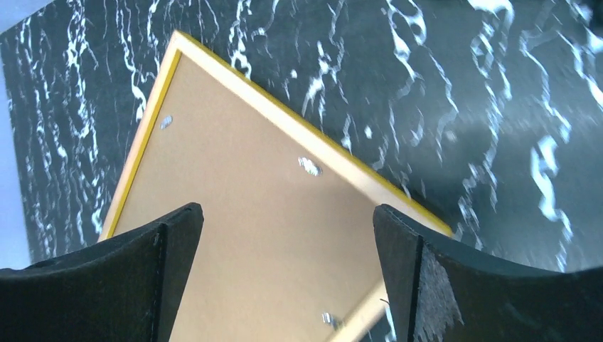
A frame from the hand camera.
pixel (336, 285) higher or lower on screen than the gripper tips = lower
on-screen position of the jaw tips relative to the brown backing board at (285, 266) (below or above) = above
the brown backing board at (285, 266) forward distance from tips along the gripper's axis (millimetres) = 45
